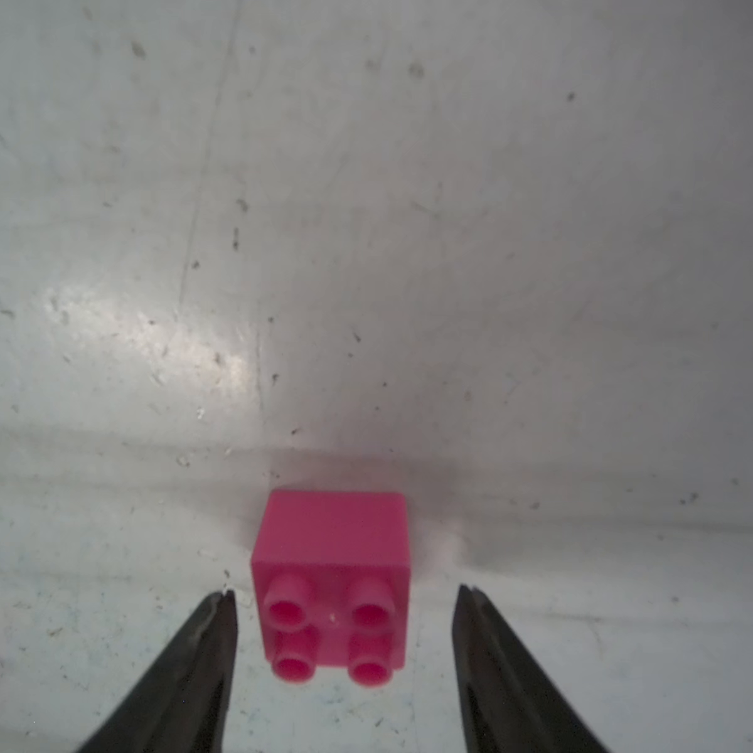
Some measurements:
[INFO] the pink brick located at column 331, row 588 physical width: 3 cm
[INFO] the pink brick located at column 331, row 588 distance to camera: 8 cm
